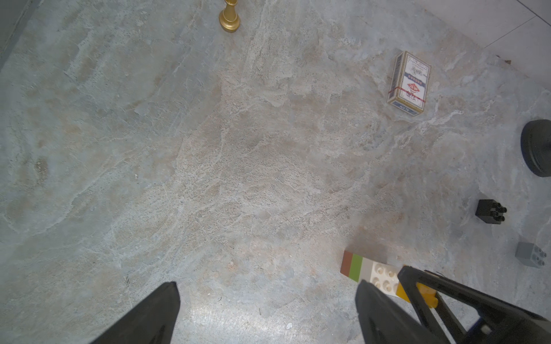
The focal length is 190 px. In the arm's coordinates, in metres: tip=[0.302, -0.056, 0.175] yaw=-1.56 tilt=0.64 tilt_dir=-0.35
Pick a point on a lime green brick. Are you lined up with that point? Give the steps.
Lime green brick: pixel (356, 266)
Going straight down, the gripper lands at: (236, 238)
Gap right in the picture ≈ 0.153 m
Gap up in the picture ≈ -0.036 m
Picture right, in the arm's axes = (cos(yaw), sin(yaw)) = (cos(-1.56), sin(-1.56)) = (0.011, -1.000)
Picture up, in the arm's axes = (-sin(yaw), cos(yaw)) = (1.000, 0.011)
Move = gap right · picture right + gap up · picture up = 0.153 · (0.011, -1.000) + (-0.036) · (1.000, 0.011) = (-0.034, -0.153) m
Goal = tip + move = (0.302, -0.056) + (-0.034, -0.153) = (0.268, -0.209) m
Distance to move = √((-0.034)² + (-0.153)²) = 0.157 m
Lined up (within 0.02 m)? 0.157 ≥ 0.02, so no
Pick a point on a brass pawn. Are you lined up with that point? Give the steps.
Brass pawn: pixel (229, 17)
Going straight down, the gripper lands at: (236, 238)
Gap right in the picture ≈ -0.015 m
Gap up in the picture ≈ 0.276 m
Picture right, in the arm's axes = (cos(yaw), sin(yaw)) = (cos(-1.56), sin(-1.56)) = (0.011, -1.000)
Picture up, in the arm's axes = (-sin(yaw), cos(yaw)) = (1.000, 0.011)
Move = gap right · picture right + gap up · picture up = -0.015 · (0.011, -1.000) + 0.276 · (1.000, 0.011) = (0.276, 0.018) m
Goal = tip + move = (0.302, -0.056) + (0.276, 0.018) = (0.578, -0.038) m
Distance to move = √(0.276² + 0.018²) = 0.277 m
Lined up (within 0.02 m)? 0.277 ≥ 0.02, so no
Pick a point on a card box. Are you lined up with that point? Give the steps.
Card box: pixel (407, 83)
Going straight down, the gripper lands at: (236, 238)
Gap right in the picture ≈ 0.273 m
Gap up in the picture ≈ 0.224 m
Picture right, in the arm's axes = (cos(yaw), sin(yaw)) = (cos(-1.56), sin(-1.56)) = (0.011, -1.000)
Picture up, in the arm's axes = (-sin(yaw), cos(yaw)) = (1.000, 0.011)
Move = gap right · picture right + gap up · picture up = 0.273 · (0.011, -1.000) + 0.224 · (1.000, 0.011) = (0.227, -0.271) m
Goal = tip + move = (0.302, -0.056) + (0.227, -0.271) = (0.529, -0.327) m
Distance to move = √(0.227² + (-0.271)²) = 0.354 m
Lined up (within 0.02 m)? 0.354 ≥ 0.02, so no
